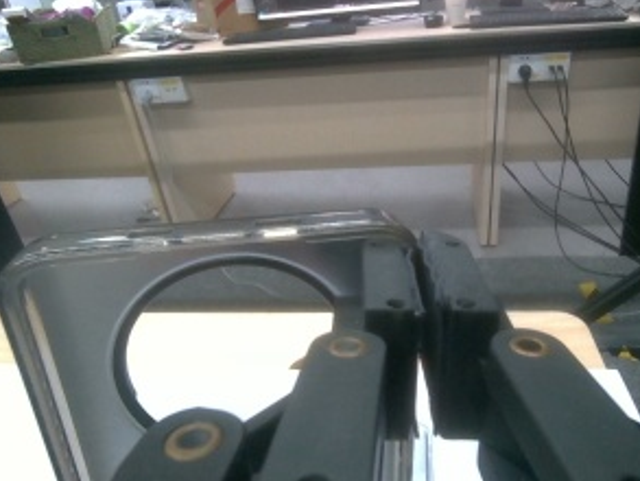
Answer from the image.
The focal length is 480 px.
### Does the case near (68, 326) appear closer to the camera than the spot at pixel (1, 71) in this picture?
Yes.

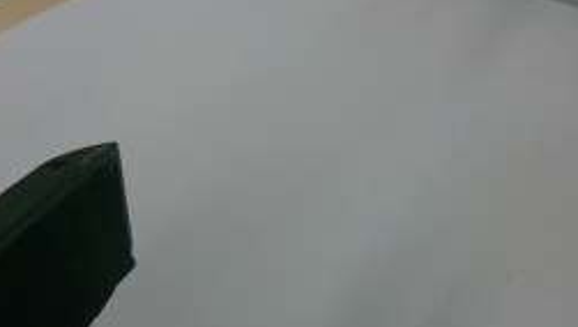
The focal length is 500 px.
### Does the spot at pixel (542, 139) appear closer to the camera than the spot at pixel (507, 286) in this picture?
No.

